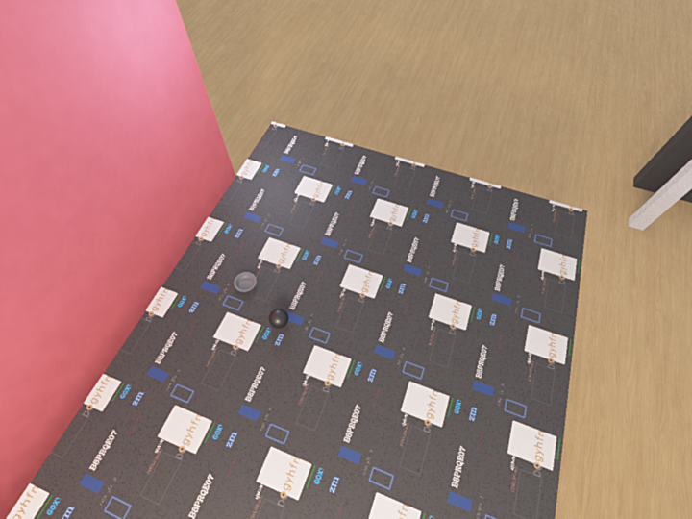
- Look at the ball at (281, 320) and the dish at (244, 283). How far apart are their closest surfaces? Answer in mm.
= 80
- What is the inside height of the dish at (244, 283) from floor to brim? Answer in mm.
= 9
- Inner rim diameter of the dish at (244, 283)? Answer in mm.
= 42
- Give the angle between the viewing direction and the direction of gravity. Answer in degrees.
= 29
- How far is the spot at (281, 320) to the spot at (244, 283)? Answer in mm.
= 147
